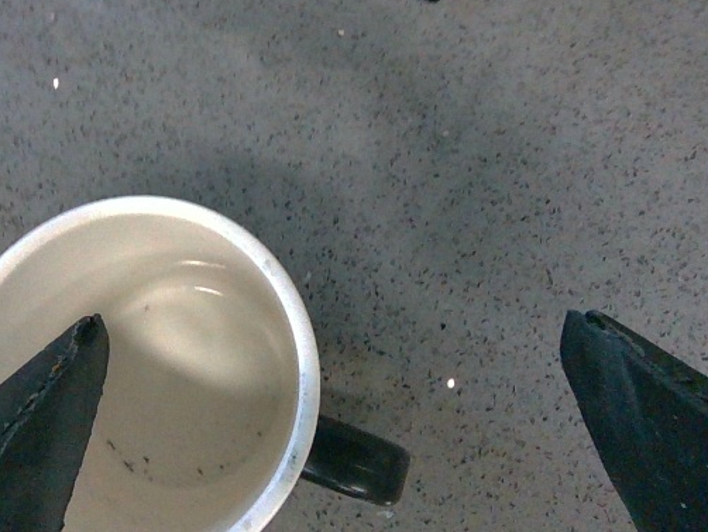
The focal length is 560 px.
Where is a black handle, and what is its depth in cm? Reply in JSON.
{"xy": [353, 462], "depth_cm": 15.2}
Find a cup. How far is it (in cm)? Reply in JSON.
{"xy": [209, 429], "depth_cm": 22.0}
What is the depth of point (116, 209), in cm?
16.2
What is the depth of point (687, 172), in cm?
25.4
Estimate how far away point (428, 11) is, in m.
0.29
